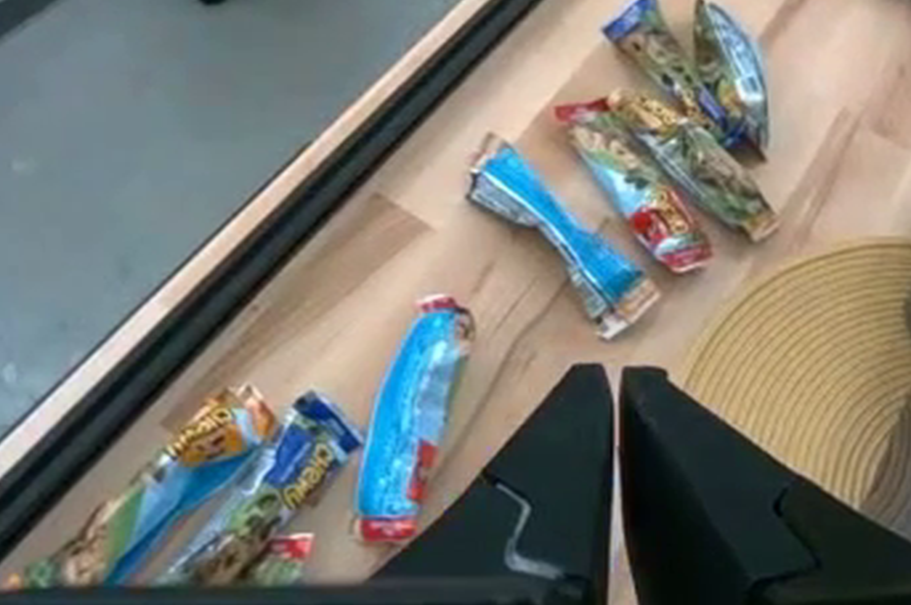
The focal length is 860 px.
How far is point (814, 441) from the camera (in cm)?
45.8
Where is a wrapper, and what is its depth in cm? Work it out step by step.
Location: (508, 189)
Edges: (475, 158), (637, 319)
Span in the image = √((637 - 475)² + (319 - 158)²) = 228 px
Actual span ≈ 13.0 cm
Depth = focal length · actual span / span in the image = 860 · 13.0 / 228 = 49.0 cm
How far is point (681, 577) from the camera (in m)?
0.074
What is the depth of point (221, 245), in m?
0.465
